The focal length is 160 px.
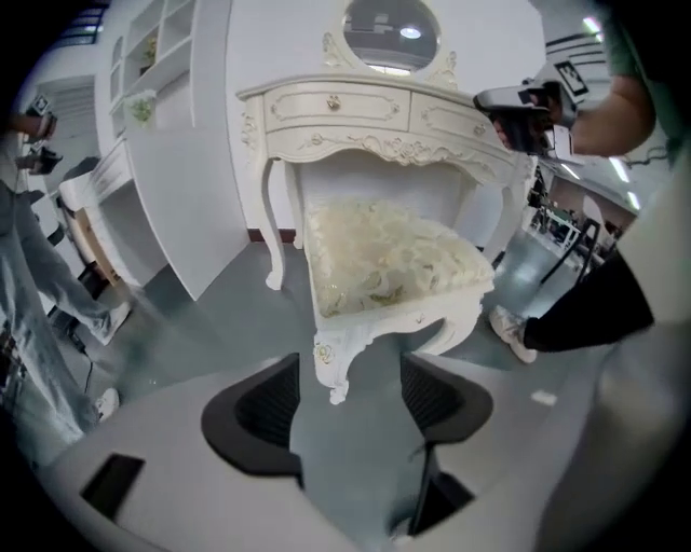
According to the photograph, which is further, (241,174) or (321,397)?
(241,174)

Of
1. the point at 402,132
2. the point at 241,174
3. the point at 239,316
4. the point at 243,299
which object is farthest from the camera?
the point at 241,174

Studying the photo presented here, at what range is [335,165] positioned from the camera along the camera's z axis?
73.6cm

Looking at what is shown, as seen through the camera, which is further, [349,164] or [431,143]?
[349,164]

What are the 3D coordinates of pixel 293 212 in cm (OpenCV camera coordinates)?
(-29.9, -34.5, 84.2)

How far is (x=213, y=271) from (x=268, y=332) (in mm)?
522

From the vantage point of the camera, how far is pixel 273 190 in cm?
84.3

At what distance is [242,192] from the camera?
86.0 cm

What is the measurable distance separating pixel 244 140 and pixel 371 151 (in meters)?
0.386

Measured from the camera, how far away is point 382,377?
0.460 metres

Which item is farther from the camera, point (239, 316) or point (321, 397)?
point (239, 316)

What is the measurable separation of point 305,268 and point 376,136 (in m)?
0.673

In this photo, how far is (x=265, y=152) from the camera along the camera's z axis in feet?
1.284

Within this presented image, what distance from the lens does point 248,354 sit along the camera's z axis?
0.484m

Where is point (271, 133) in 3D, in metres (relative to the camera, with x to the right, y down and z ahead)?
(-0.215, -0.405, 0.351)

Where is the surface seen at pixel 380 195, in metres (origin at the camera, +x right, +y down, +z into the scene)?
(0.181, -0.437, 0.831)

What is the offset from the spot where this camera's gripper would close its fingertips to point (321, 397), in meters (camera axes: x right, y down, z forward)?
(-0.085, 0.305, 0.300)

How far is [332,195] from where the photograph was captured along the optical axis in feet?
2.785

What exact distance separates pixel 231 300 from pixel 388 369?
71.3 centimetres

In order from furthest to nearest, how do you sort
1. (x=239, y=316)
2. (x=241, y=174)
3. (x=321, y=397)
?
(x=241, y=174), (x=239, y=316), (x=321, y=397)

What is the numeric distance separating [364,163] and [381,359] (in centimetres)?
87.4

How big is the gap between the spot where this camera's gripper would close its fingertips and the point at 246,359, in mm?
556

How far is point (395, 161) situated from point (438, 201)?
569mm

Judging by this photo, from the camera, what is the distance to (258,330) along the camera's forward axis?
1.829 feet

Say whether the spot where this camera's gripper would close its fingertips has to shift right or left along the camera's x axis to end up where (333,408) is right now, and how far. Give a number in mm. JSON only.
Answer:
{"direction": "left", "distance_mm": 49}

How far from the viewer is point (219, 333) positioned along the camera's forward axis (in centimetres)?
52.7

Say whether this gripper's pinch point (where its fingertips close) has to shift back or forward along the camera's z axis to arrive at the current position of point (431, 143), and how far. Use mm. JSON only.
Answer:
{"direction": "forward", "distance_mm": 246}
